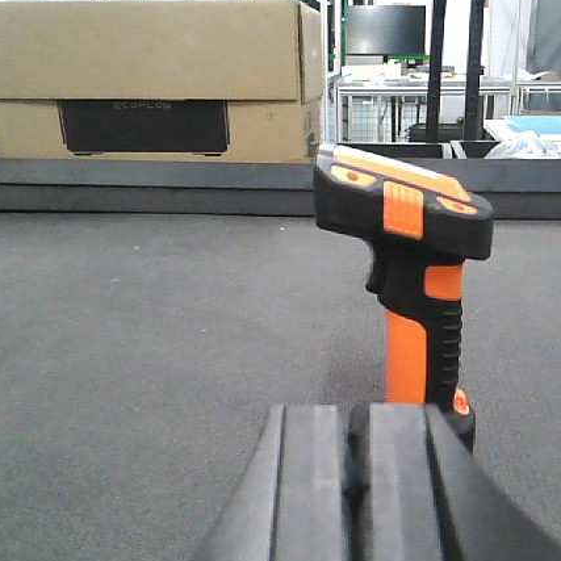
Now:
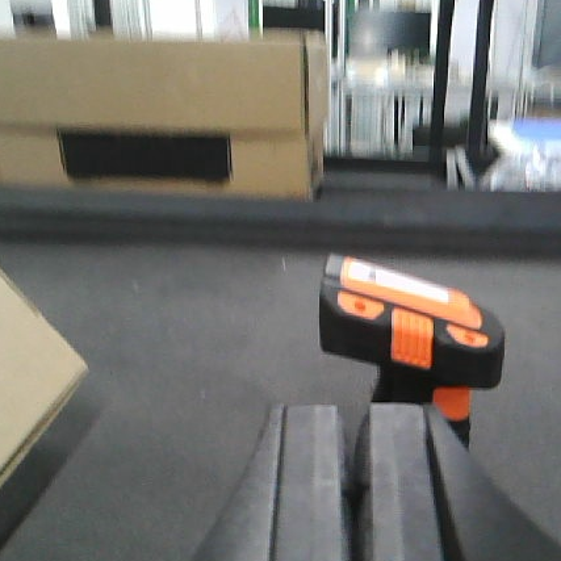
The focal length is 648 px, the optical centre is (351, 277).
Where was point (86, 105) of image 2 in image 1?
[84, 74]
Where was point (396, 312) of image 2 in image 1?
[387, 182]
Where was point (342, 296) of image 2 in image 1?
[335, 167]
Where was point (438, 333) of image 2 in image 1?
[428, 201]
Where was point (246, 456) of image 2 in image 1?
[246, 377]
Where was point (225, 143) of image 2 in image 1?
[222, 107]
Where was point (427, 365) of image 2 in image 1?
[419, 235]
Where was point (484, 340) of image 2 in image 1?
[473, 210]
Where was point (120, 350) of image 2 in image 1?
[120, 295]
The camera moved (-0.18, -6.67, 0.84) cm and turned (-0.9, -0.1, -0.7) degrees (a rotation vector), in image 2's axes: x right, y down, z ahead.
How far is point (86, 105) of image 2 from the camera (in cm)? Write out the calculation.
Same point in image 1: (84, 74)
Lens distortion: small
With the camera's turn undone = (84, 74) rotated by (0.9, 0.1, 0.7) degrees = (87, 60)
Shift in y = 60 − 105 = -45 px
Pixels from centre = 60 − 277 = -217 px
Depth = (focal length × move down − pixels from centre × move ahead) / shift = (648 × (-6.67) − (-217) × 0.84) / (-45) = (-4322.16 − (-182.28)) / (-45) = -4139.88 / (-45) = 92.0 cm
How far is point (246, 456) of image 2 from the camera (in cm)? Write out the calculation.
Same point in image 1: (246, 377)
Lens distortion: small
With the camera's turn undone = (246, 377) rotated by (0.9, 0.1, 0.7) degrees = (246, 365)
Shift in y = 365 − 456 = -91 px
Pixels from centre = 365 − 277 = 88 px
Depth = (focal length × move down − pixels from centre × move ahead) / shift = (648 × (-6.67) − 88 × 0.84) / (-91) = (-4322.16 − 73.92) / (-91) = -4396.08 / (-91) = 48.3 cm
